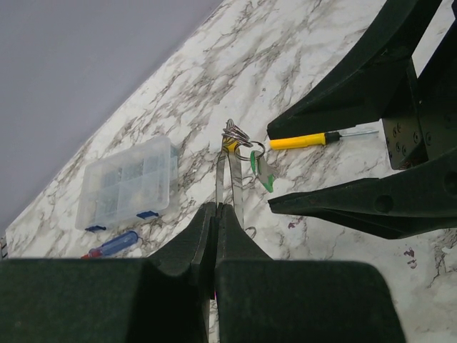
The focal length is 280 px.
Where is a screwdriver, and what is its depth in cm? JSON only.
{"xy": [325, 138], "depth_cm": 38.6}
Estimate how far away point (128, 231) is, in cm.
48.1
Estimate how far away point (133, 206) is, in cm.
45.7
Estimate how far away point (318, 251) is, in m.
0.347
